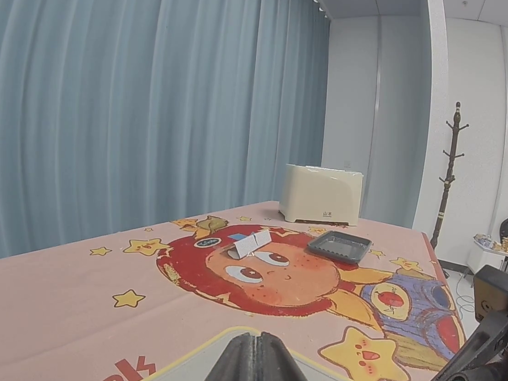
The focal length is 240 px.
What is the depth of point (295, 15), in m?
1.733
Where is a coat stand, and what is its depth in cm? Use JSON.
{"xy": [450, 175], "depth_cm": 196.6}
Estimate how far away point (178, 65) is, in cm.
101.8
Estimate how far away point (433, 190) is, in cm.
141.8
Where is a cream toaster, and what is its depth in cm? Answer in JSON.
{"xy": [322, 196], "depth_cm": 64.9}
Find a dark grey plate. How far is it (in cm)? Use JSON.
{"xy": [340, 245], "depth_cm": 47.4}
